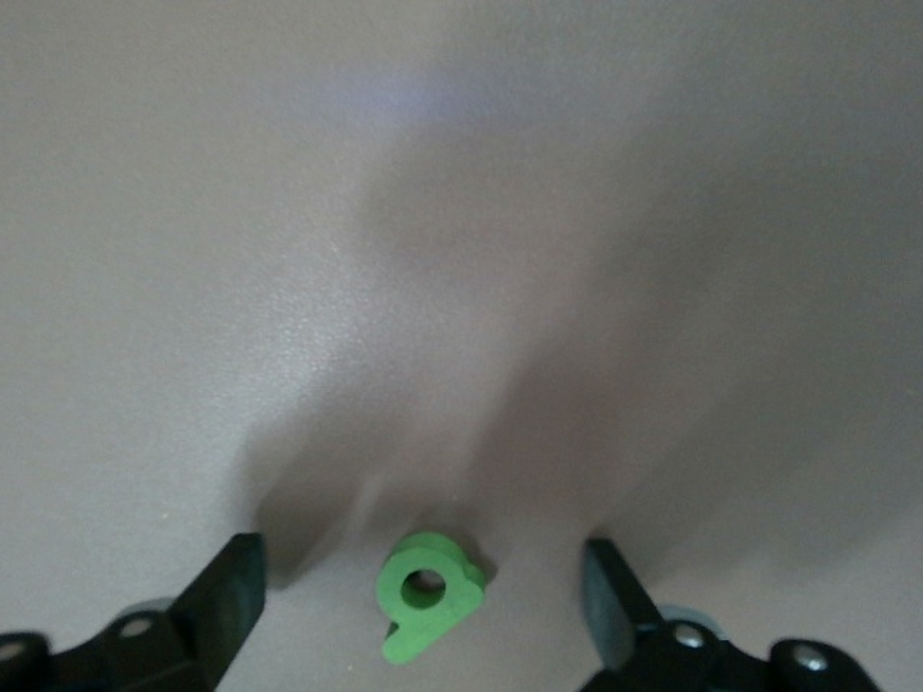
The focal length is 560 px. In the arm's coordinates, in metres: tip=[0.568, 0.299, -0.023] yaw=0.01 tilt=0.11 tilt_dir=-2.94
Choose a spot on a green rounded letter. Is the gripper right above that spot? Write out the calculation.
Green rounded letter: at (426, 594)
Going straight down, the gripper lands at: (428, 551)
Gap right in the picture ≈ 0.002 m
Gap up in the picture ≈ -0.002 m
Picture right, in the arm's axes = (cos(yaw), sin(yaw)) = (cos(0.01), sin(0.01)) = (1.000, 0.010)
Picture up, in the arm's axes = (-sin(yaw), cos(yaw)) = (-0.010, 1.000)
Move = gap right · picture right + gap up · picture up = 0.002 · (1.000, 0.010) + (-0.002) · (-0.010, 1.000) = (0.002, -0.002) m
New position = tip + move = (0.568, 0.299) + (0.002, -0.002) = (0.570, 0.297) m
Distance to move = √(0.002² + (-0.002)²) = 0.003 m
Lined up (within 0.02 m)? 0.003 < 0.02, so yes
